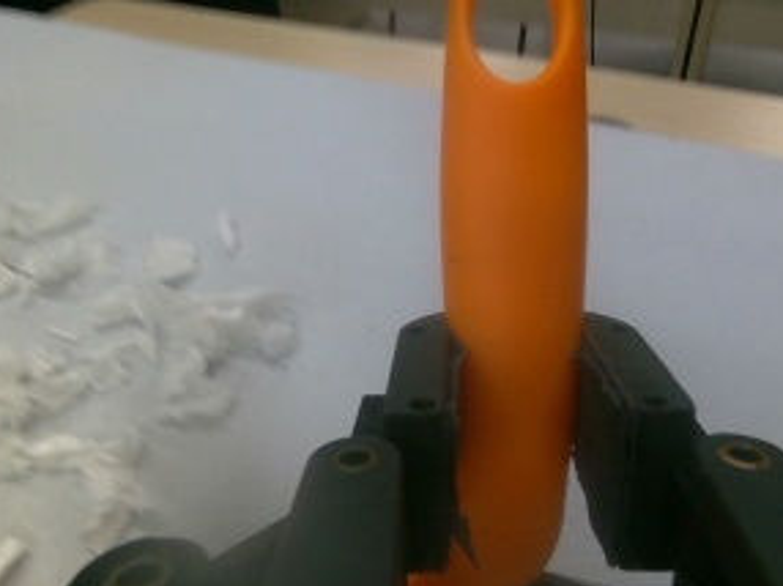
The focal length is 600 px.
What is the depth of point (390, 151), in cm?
32.9
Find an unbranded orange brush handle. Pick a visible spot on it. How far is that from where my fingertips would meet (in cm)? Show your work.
Where the fingertips would meet: pixel (506, 362), depth ≈ 11.2 cm
Unbranded orange brush handle: pixel (513, 182), depth ≈ 8.3 cm
Ahead = object depth − fingertip depth = 8.3 − 11.2 = -2.9 cm
Right of the fingertips ≈ -0.1 cm
Down from the fingertips ≈ -2.7 cm
Total distance = √(ahead² + right² + down²) = √((-2.9)² + (-0.1)² + (-2.7)²) = 4.0 cm
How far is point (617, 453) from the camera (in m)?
0.075
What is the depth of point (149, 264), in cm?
27.9
